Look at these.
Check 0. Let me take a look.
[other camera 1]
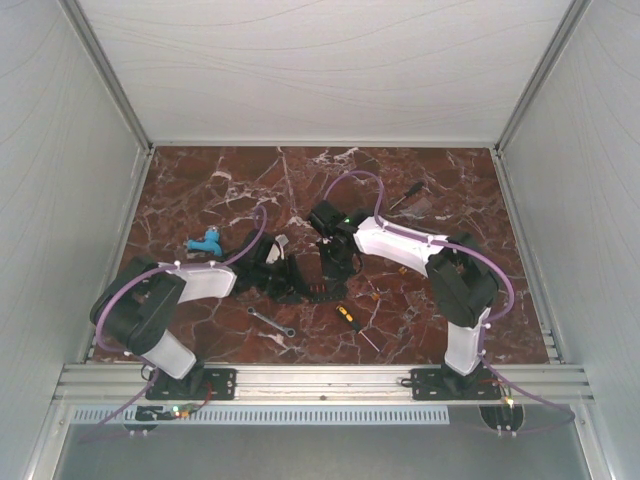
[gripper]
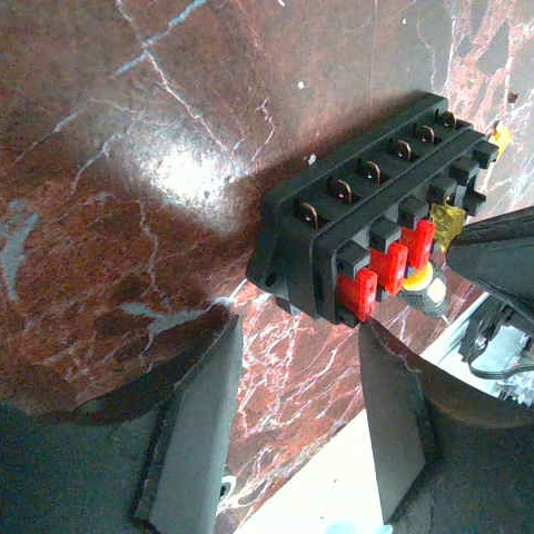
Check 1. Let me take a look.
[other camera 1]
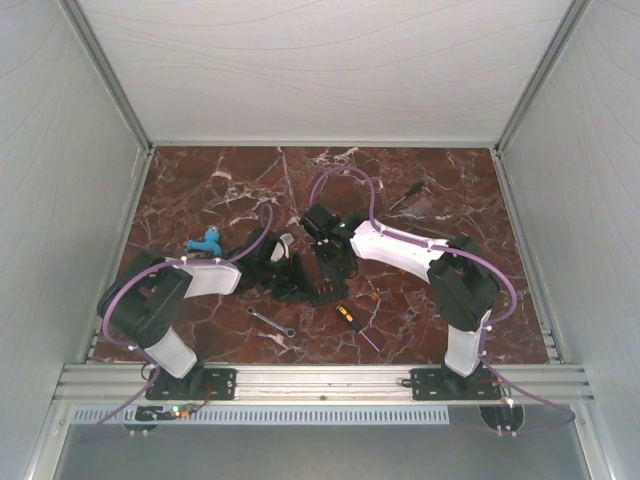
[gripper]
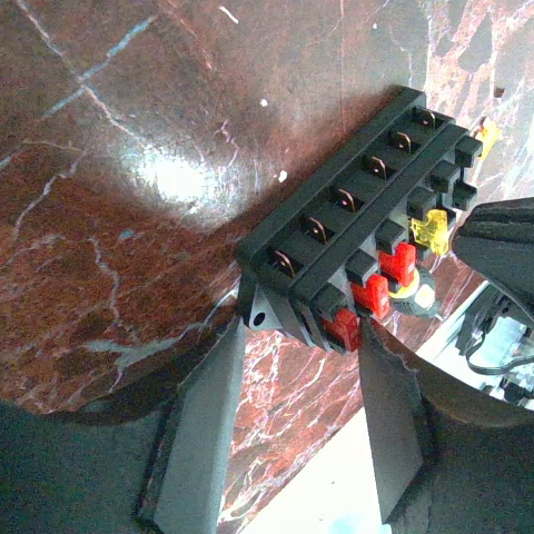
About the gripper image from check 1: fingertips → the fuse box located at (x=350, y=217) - 0.042 metres
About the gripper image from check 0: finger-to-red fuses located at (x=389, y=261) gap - 0.041 metres
